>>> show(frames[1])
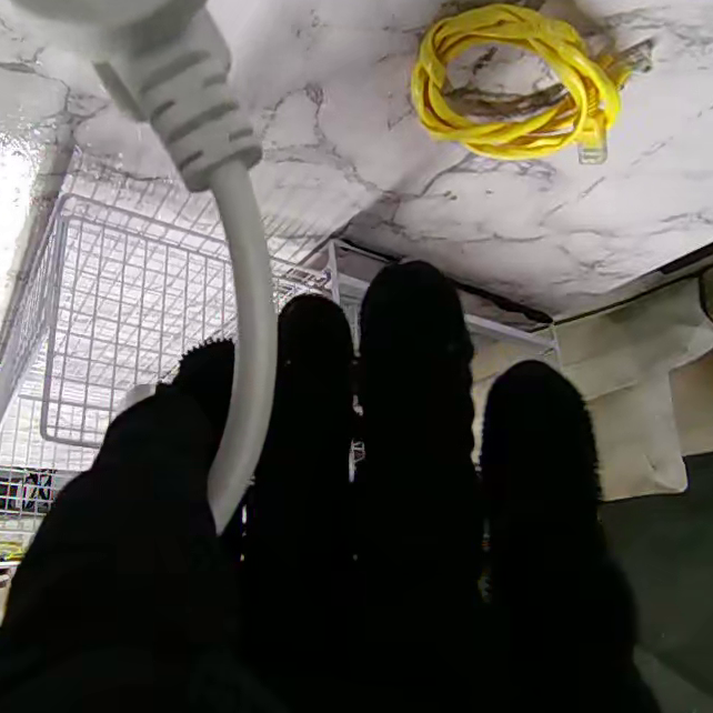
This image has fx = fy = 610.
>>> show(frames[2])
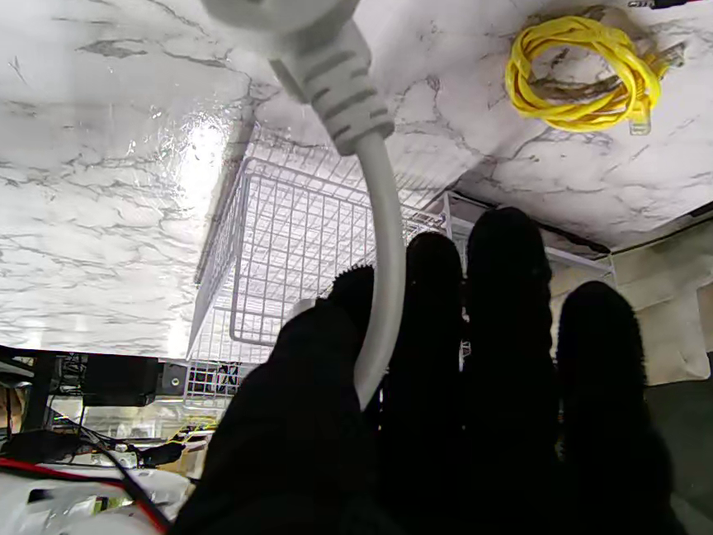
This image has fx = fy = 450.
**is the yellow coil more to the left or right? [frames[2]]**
right

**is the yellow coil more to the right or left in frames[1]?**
right

